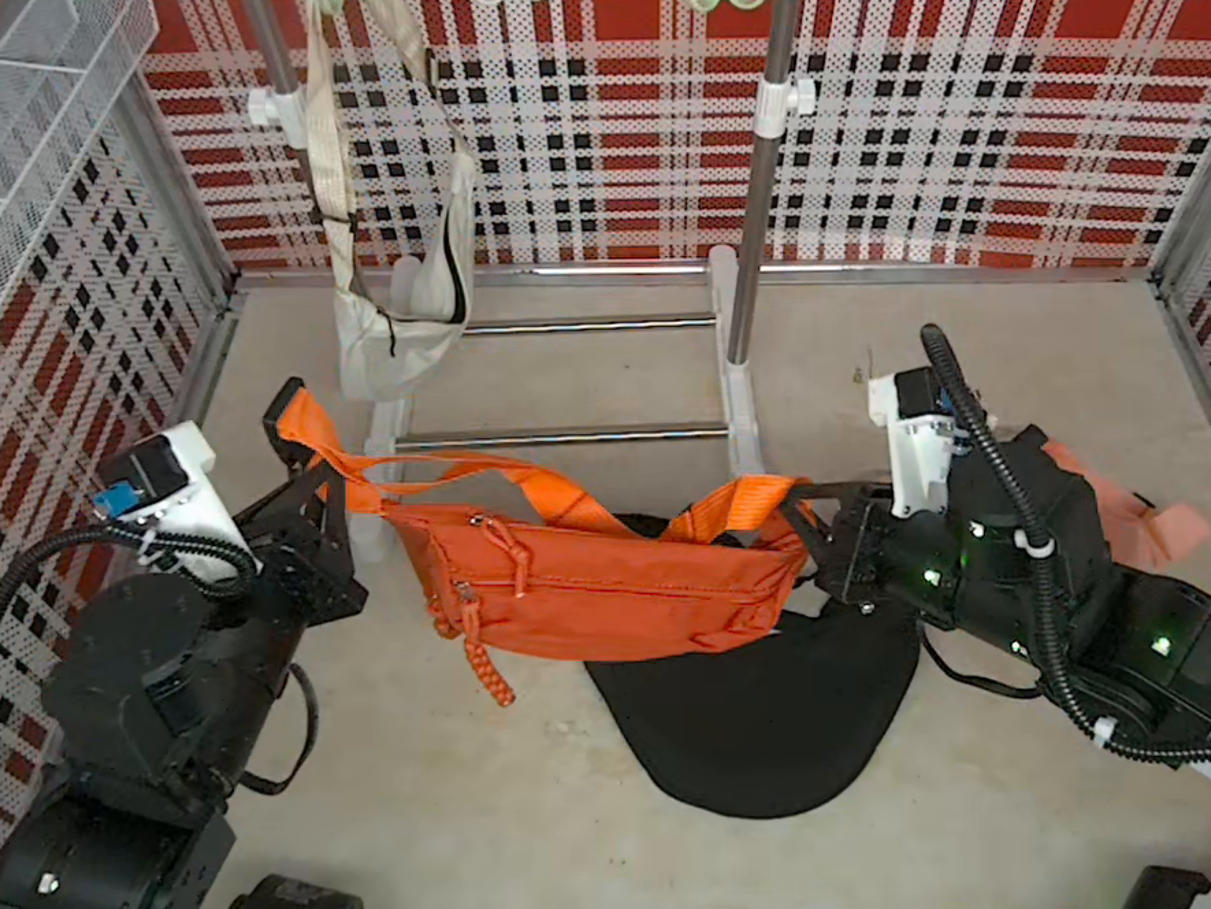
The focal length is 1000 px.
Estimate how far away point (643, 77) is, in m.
1.080
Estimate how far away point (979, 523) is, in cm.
50.7
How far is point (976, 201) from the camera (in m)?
1.223
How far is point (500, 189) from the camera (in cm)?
120.1
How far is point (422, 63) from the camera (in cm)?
86.2
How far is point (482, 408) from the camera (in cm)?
111.9
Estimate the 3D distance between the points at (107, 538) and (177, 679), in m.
0.100
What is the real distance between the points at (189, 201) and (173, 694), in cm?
85.6
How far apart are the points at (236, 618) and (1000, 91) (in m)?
0.929
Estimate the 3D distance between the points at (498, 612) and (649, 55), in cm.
64.3
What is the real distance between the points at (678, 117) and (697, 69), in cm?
6.6
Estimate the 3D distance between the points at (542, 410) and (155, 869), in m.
0.693
